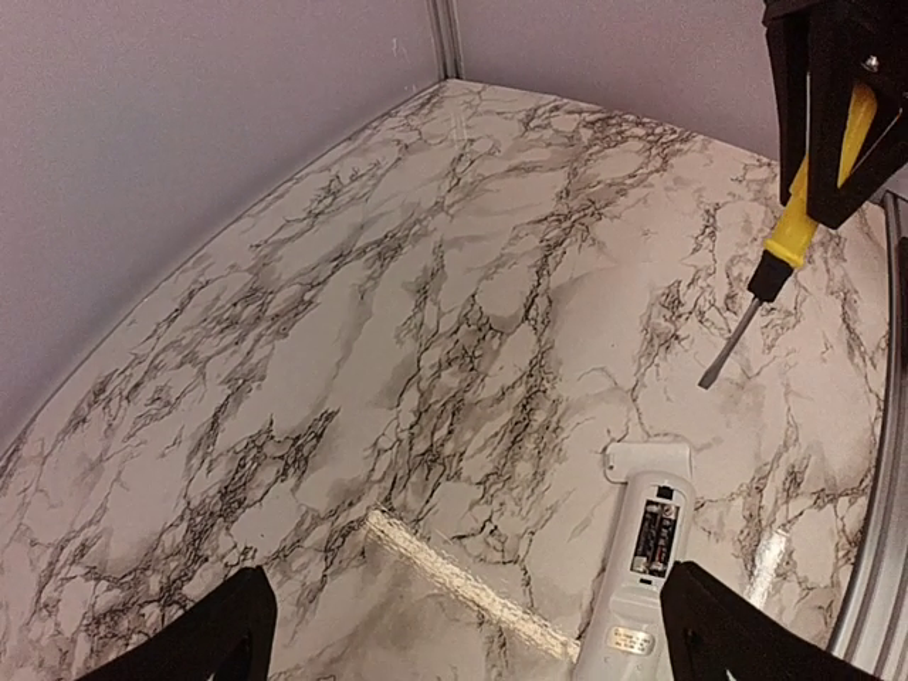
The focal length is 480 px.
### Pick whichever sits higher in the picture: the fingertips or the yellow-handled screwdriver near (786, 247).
the yellow-handled screwdriver near (786, 247)

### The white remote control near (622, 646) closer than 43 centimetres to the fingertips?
yep

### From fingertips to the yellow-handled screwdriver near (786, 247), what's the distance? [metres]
0.165 metres

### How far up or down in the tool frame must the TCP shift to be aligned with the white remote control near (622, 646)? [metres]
down: 0.144 metres

